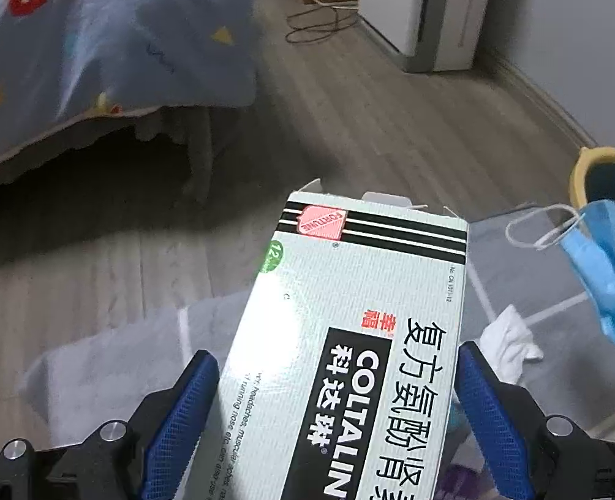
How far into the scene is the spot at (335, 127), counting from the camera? 78.8 cm
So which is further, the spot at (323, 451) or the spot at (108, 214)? the spot at (108, 214)
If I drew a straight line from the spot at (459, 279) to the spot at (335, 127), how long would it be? 72.5 cm
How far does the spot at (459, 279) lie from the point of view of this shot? 11.8 cm
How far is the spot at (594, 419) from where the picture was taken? 22.2 cm
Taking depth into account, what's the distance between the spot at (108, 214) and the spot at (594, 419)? 80.4 cm
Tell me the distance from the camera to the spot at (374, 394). 10.0 cm
